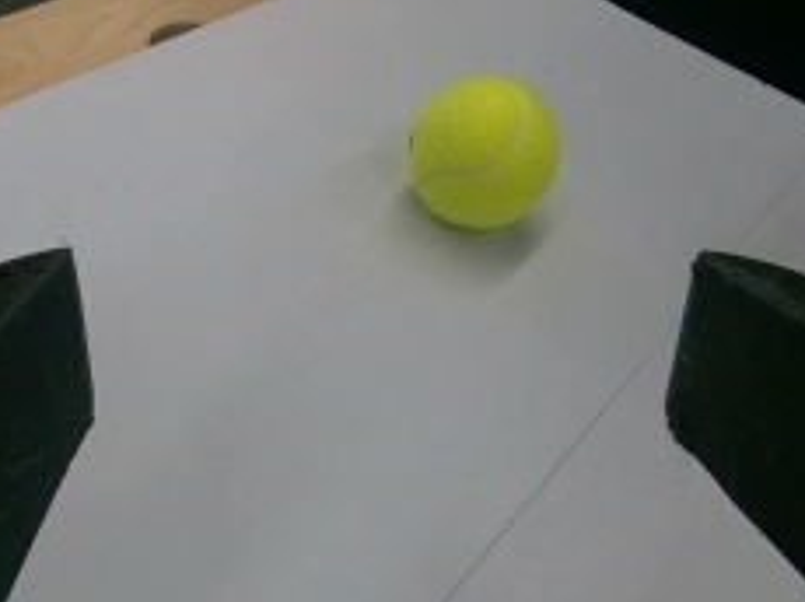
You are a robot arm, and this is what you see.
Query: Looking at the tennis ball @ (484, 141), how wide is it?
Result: My estimate is 2.4 in.
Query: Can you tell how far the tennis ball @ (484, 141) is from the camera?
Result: Approximately 12.2 in.
